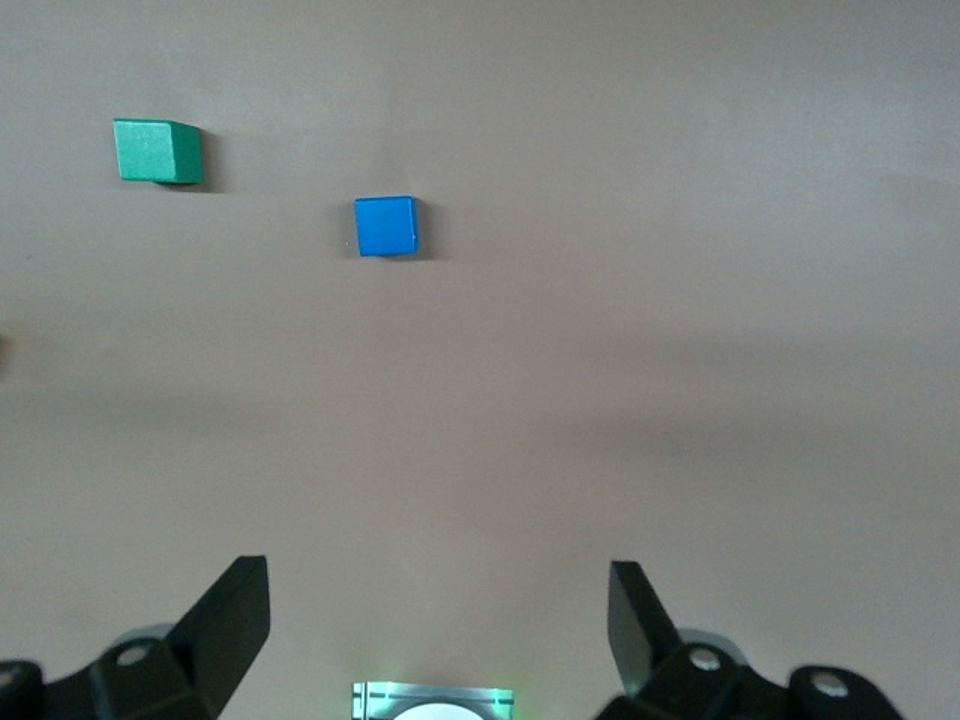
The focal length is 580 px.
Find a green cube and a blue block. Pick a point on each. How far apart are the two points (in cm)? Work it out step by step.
Green cube: at (158, 150), depth ~ 48.7 cm
Blue block: at (387, 233), depth ~ 51.7 cm
Offset in the image plane ~ 20.0 cm
Depth offset = 51.7 - 48.7 = 3.0 cm
Straight-line distance = sqrt(offset in the image plane**2 + depth offset**2) = sqrt(20.0**2 + 3.0**2) = 20.2 cm
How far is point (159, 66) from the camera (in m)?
0.514
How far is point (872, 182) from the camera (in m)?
0.550
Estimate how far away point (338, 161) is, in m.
0.539
